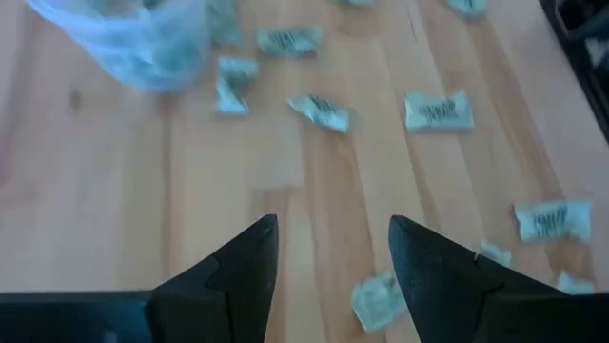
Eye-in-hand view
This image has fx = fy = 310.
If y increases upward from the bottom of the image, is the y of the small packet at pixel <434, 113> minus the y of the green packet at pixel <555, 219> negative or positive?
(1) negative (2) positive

2

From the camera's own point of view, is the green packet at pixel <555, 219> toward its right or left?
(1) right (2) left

1

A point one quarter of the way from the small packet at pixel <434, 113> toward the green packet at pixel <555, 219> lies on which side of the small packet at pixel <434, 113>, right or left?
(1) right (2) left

1

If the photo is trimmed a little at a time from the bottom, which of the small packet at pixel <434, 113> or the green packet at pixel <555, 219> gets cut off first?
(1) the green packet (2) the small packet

1

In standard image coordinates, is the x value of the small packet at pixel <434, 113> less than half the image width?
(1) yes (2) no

2

